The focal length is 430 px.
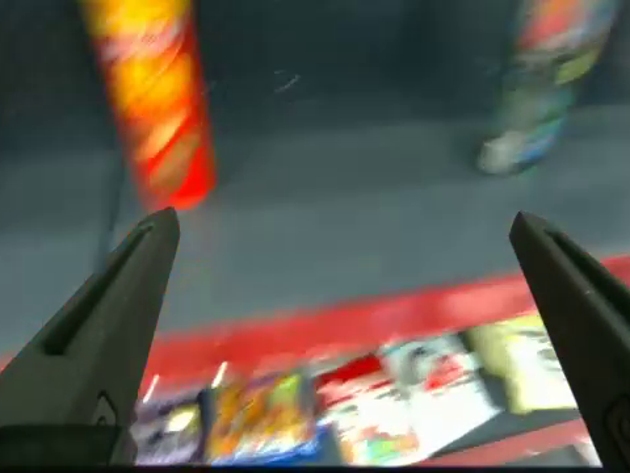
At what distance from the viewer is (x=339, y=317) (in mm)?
327

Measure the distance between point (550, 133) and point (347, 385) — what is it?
0.46 meters

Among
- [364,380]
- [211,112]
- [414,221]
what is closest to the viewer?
[414,221]

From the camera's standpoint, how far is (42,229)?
1.299ft

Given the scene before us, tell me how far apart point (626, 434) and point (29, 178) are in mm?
533

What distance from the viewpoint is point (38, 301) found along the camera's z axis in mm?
328

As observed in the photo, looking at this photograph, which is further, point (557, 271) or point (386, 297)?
point (386, 297)

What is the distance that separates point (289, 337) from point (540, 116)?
1.112 feet

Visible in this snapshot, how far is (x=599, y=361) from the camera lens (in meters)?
0.09

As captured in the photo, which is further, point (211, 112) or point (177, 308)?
point (211, 112)

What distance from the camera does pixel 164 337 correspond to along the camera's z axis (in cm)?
30.3

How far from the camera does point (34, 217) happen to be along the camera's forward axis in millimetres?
408

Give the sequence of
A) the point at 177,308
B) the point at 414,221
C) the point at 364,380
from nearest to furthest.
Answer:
the point at 177,308 → the point at 414,221 → the point at 364,380

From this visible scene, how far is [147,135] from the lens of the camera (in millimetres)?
376

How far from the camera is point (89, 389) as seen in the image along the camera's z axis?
0.08 m

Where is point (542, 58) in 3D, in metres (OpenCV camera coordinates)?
(0.217, -0.170, 0.412)

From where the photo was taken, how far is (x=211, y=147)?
0.51 m

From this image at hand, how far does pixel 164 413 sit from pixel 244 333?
0.45m

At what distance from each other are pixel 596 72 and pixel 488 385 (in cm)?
52.5

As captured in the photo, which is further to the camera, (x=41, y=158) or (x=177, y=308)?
(x=41, y=158)

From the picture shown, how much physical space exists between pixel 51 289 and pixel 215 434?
0.39 meters

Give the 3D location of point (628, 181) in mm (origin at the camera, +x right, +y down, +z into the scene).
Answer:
(357, -62, 489)

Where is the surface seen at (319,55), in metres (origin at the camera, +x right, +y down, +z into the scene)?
(0.005, -0.211, 0.507)
